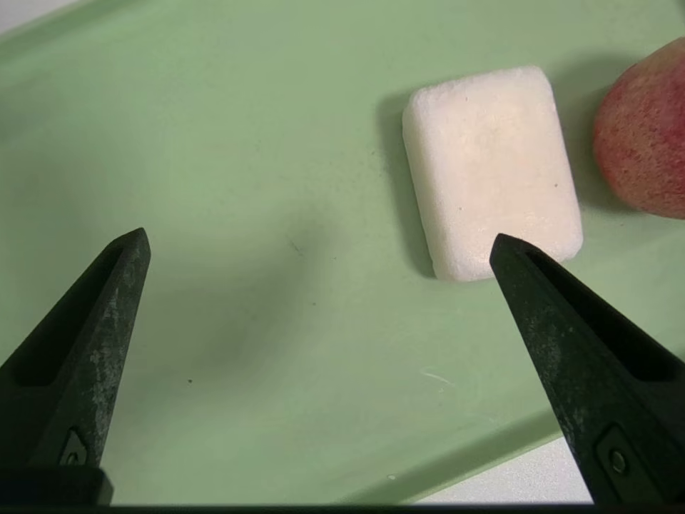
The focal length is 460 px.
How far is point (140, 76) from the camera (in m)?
0.22
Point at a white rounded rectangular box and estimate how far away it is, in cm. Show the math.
Location: (488, 161)
Edge pixels: (415, 191), (566, 157)
Span in pixels = √((566 - 415)² + (191 - 157)²) = 155 px
Physical span ≈ 6.2 cm
Depth = focal length × physical span / span in pixels = 460 × 6.2 / 155 = 18.4 cm
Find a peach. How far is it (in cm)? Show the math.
Location: (669, 111)
Edge pixels: (667, 45), (667, 216)
Span in pixels = 216 - 45 = 171 px
Physical span ≈ 6.5 cm
Depth = focal length × physical span / span in pixels = 460 × 6.5 / 171 = 17.5 cm
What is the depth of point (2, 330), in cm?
21.7
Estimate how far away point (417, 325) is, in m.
0.21
